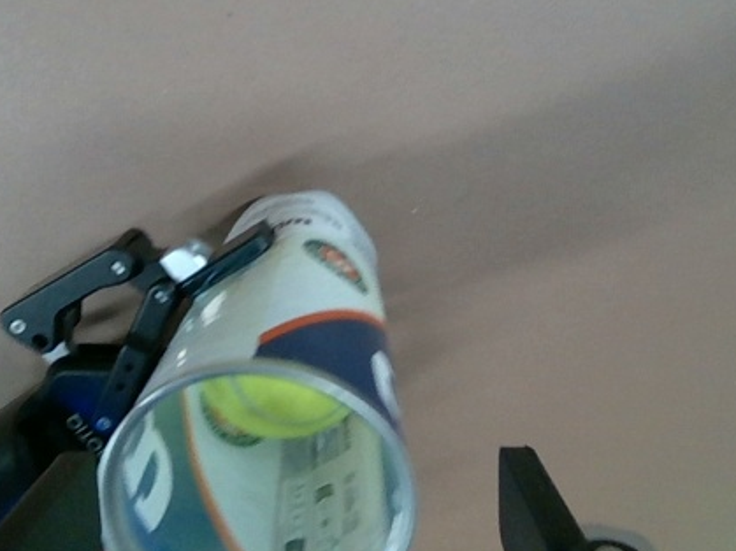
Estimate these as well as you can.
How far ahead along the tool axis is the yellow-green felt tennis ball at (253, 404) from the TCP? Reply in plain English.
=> 3.0 inches along the approach axis.
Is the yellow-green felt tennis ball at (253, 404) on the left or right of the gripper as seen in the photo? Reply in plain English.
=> Left.
